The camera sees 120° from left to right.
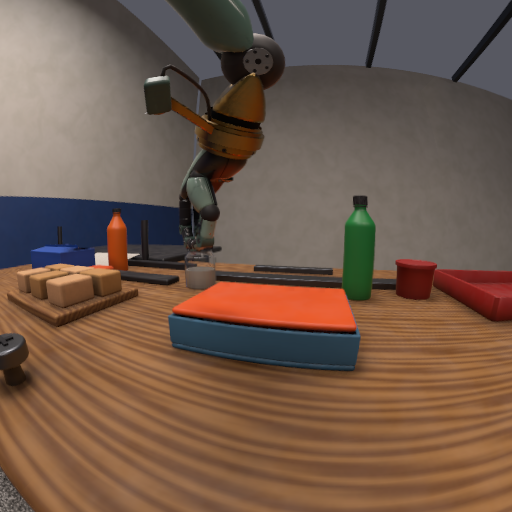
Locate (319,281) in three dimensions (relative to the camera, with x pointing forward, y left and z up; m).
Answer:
(0.594, -0.159, -0.064)

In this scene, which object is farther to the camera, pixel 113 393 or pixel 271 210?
pixel 271 210

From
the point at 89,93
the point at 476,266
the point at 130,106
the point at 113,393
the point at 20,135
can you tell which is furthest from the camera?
the point at 476,266

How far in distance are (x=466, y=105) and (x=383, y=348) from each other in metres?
6.034

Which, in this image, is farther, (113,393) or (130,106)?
(130,106)

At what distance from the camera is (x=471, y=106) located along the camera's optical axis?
9.853ft

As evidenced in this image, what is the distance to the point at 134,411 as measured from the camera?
159 millimetres

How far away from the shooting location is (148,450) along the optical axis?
12.1cm

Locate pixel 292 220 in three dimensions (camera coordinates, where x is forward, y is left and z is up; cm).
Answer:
(434.0, -65.8, 64.0)

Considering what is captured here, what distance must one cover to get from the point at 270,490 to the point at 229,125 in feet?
0.862

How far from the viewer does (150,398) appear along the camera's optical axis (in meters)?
0.181

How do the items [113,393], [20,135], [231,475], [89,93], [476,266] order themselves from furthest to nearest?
[476,266] → [89,93] → [20,135] → [113,393] → [231,475]

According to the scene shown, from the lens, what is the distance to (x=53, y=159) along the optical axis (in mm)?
1738

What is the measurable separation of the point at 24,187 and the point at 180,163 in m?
2.985

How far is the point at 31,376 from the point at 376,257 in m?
4.550

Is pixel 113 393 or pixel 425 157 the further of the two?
pixel 425 157

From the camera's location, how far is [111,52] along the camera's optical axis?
6.632 ft

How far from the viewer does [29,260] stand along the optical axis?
1.593 m

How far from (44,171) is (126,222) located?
4.577 ft

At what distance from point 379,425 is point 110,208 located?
10.642 ft

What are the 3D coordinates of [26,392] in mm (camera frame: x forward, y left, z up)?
(135, 225, -134)

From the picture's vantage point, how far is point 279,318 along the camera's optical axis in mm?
250

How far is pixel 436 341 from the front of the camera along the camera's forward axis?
265mm
